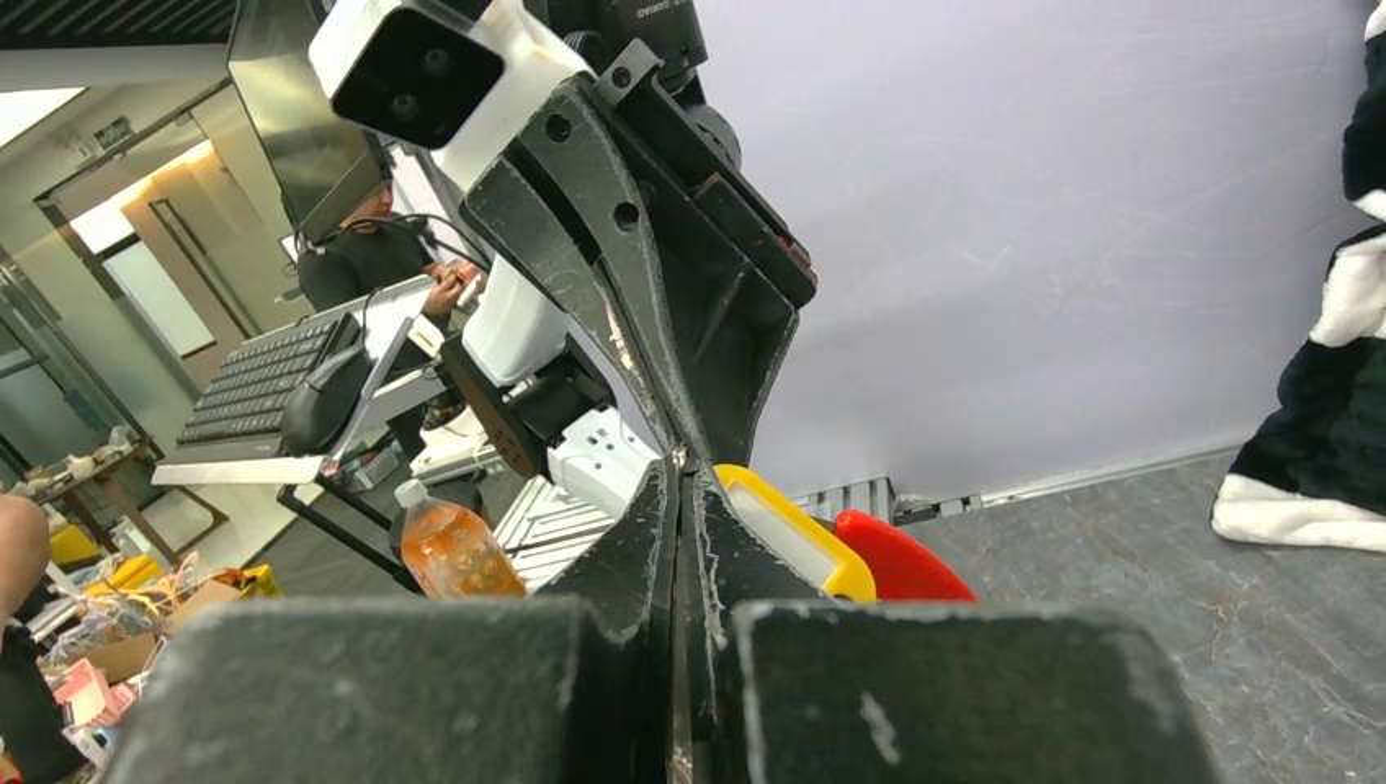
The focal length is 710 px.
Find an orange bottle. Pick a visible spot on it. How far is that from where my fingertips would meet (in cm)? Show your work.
Where the fingertips would meet: pixel (681, 474), depth ≈ 15.0 cm
Orange bottle: pixel (450, 551), depth ≈ 76.1 cm
Ahead = object depth − fingertip depth = 76.1 − 15.0 = 61.1 cm
Right of the fingertips ≈ -25.6 cm
Down from the fingertips ≈ 15.2 cm
Distance = √(ahead² + right² + down²) = √(61.1² + (-25.6)² + 15.2²) = 68.0 cm
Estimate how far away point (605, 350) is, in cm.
19.6
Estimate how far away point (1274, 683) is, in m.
0.427
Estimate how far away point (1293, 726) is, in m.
0.403
